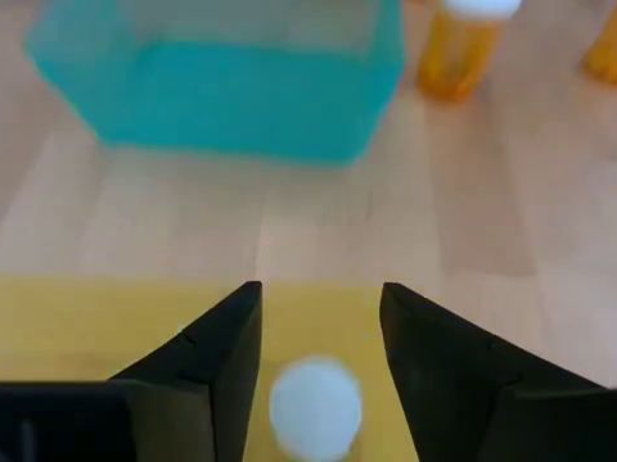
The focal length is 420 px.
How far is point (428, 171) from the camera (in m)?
0.244
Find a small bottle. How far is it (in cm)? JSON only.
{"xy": [469, 19], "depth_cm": 22.6}
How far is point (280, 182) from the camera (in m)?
0.240
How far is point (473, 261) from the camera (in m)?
0.213
